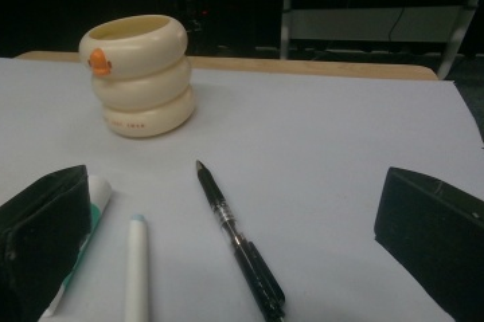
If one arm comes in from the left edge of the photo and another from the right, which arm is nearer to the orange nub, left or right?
left

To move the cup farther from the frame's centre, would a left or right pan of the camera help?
right

